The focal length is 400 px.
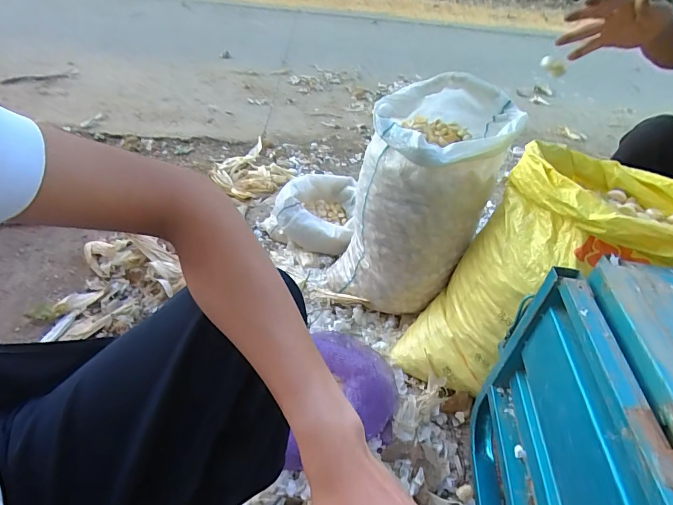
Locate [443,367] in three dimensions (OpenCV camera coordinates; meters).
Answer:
(0.240, 0.256, 0.879)

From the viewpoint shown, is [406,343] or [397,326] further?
[397,326]

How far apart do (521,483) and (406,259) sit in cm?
47.1

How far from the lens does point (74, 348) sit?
47.3cm

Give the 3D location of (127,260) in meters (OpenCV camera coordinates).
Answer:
(-0.587, 0.023, 1.145)

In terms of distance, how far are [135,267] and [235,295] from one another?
0.950 meters

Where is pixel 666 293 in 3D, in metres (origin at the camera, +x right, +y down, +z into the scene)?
(0.432, 0.053, 0.502)

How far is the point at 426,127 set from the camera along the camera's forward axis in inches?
37.49

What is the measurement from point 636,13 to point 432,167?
466 mm

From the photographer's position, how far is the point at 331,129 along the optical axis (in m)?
1.853

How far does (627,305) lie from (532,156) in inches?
12.20

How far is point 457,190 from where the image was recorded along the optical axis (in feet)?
2.596

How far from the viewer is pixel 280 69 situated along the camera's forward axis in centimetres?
206.2

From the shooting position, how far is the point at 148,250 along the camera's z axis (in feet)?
3.684

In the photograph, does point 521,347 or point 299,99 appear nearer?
point 521,347

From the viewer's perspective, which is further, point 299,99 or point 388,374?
point 299,99

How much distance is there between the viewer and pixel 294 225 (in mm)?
1168

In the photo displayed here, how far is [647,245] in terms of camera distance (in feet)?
1.983

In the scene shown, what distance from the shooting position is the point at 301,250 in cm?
119.8

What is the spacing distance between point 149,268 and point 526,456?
975 millimetres

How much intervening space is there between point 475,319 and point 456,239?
0.187m

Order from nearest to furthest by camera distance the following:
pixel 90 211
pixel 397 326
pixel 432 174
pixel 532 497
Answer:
pixel 90 211 → pixel 532 497 → pixel 432 174 → pixel 397 326

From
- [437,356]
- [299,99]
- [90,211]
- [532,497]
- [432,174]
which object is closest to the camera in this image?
[90,211]
